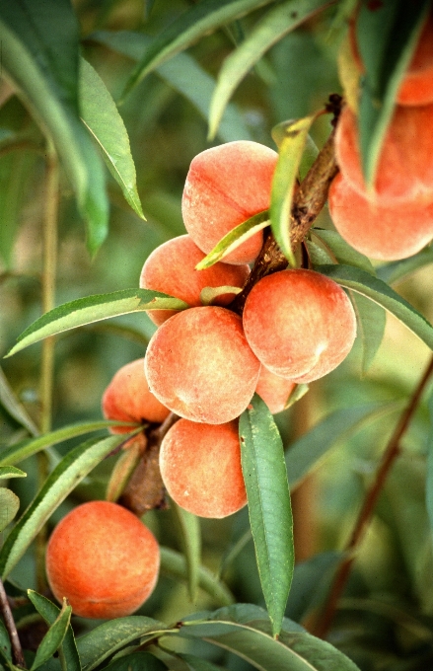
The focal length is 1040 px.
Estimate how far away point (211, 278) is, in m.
0.631
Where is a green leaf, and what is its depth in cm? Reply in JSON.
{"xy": [268, 505], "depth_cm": 60.4}
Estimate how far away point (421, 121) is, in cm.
51.0
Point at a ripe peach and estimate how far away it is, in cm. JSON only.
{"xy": [228, 194], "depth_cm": 59.2}
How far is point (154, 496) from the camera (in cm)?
71.0
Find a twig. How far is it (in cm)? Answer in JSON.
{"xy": [299, 219], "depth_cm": 56.8}
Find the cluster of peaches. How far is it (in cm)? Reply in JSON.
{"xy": [200, 378], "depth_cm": 58.7}
